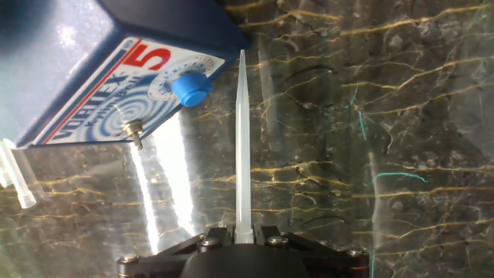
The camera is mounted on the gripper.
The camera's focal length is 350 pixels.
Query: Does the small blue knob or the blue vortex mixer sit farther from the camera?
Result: The small blue knob.
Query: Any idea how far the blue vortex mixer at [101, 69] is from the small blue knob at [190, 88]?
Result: About 2.3 inches.
